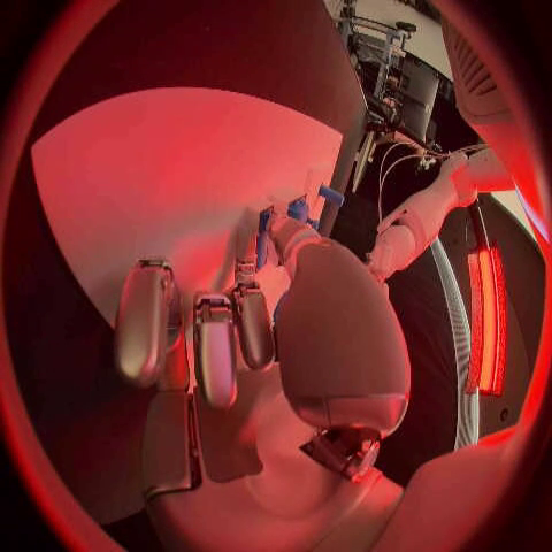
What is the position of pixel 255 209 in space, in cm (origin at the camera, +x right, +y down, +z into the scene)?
(-1.4, -4.5, 12.9)

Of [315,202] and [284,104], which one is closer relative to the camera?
[284,104]

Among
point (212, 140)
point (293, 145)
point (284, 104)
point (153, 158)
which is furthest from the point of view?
point (293, 145)

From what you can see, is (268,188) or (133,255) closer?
(133,255)

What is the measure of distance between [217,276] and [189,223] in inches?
2.01

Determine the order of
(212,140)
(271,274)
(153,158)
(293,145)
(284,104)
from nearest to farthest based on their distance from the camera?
1. (153,158)
2. (212,140)
3. (284,104)
4. (293,145)
5. (271,274)

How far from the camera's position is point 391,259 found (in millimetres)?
306

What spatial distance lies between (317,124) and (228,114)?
0.467 ft

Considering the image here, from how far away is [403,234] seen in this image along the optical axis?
293 mm

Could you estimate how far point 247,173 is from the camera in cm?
10.2

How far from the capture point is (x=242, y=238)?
131 millimetres

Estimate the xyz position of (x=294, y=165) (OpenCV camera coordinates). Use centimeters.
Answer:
(2.4, -9.4, 15.0)

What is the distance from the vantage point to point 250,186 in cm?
11.1

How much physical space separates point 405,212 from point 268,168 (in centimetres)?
40.5

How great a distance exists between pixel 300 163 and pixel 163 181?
0.15 metres

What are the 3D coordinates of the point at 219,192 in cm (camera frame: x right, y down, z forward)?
(-3.4, -4.1, 8.9)

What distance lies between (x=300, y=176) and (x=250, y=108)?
10.9 cm

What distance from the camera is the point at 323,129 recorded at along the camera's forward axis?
17.1 centimetres

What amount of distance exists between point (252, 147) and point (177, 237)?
69mm

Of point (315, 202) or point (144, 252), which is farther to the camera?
point (315, 202)

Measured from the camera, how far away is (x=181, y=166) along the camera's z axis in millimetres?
61

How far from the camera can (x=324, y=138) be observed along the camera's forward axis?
185 millimetres

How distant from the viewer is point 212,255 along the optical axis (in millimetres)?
109
